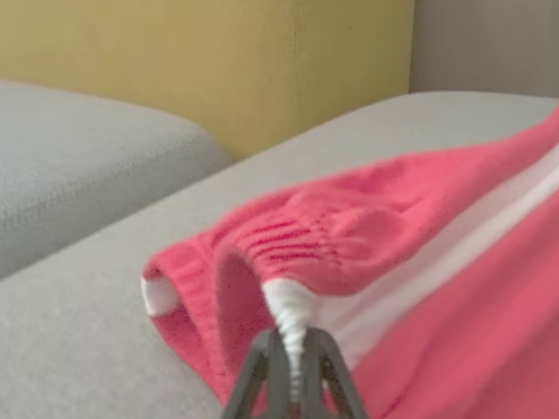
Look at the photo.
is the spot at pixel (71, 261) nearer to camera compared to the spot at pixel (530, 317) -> no
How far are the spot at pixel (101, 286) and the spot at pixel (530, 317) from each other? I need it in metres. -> 0.200
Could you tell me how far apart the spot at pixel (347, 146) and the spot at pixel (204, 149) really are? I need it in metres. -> 0.245
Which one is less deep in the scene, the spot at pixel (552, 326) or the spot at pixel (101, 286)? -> spot at pixel (552, 326)
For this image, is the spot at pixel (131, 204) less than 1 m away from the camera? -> yes
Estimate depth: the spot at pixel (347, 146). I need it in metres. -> 0.452
